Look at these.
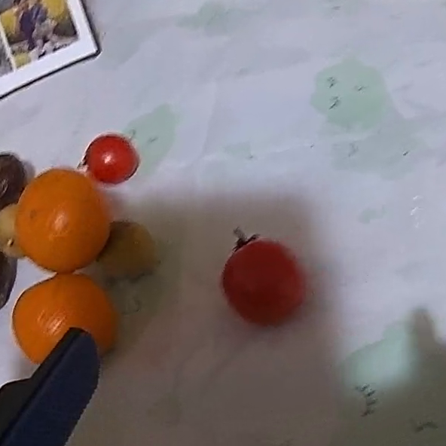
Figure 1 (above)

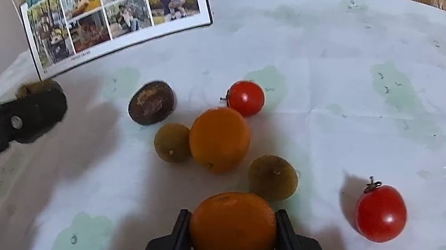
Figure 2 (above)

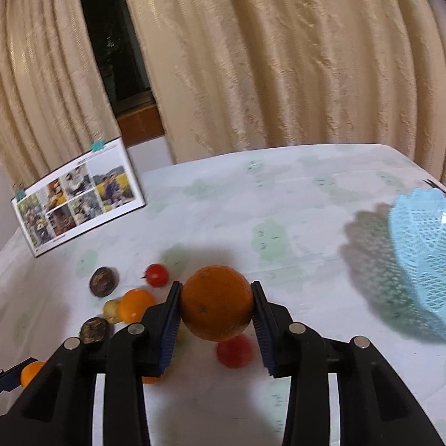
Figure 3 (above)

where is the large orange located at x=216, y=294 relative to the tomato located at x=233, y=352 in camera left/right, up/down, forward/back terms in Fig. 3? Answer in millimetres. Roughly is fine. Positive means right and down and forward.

(-13, -58, -44)

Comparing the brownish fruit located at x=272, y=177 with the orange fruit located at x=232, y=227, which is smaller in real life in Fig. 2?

brownish fruit

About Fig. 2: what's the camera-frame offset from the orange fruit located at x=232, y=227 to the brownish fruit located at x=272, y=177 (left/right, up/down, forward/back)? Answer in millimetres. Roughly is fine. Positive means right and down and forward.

(20, -17, 30)

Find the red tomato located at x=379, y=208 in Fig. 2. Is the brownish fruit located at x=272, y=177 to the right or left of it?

left

